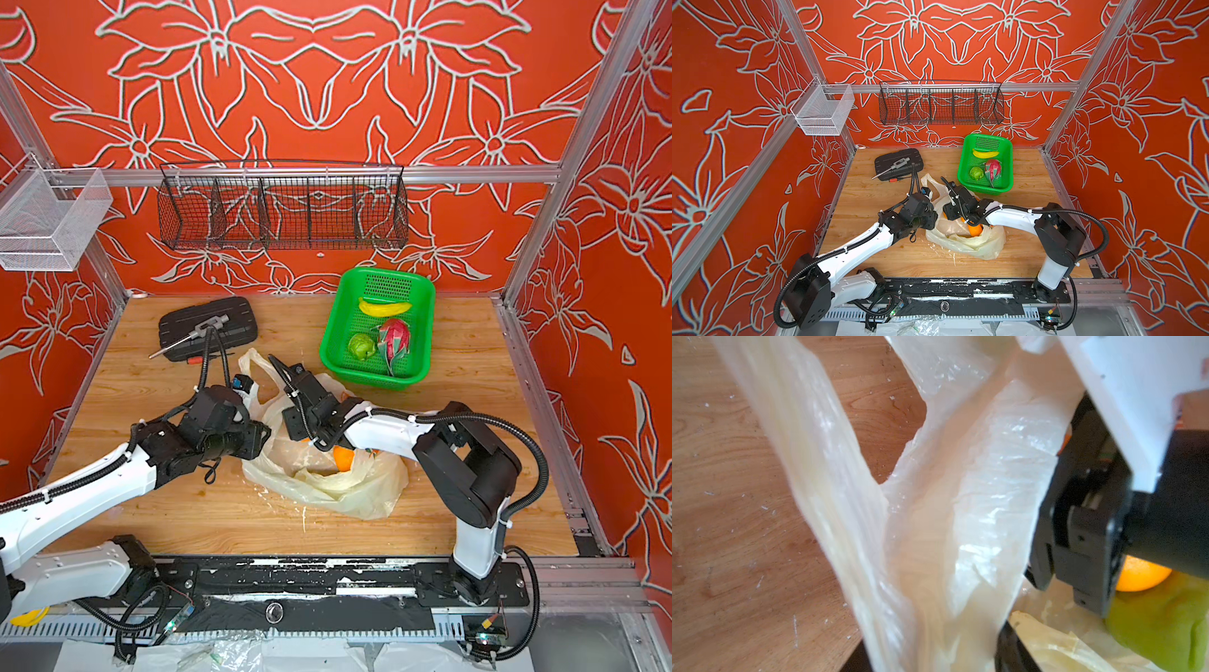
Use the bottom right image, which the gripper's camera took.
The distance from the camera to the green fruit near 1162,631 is 16.8 cm.
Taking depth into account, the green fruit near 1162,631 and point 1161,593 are 2.5 cm apart.
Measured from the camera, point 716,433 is 18.7 cm away.
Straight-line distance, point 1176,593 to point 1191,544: 12.4 cm.
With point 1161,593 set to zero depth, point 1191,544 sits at -9.0 cm.
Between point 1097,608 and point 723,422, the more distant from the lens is point 723,422.
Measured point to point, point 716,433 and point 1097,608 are 28.5 cm apart.
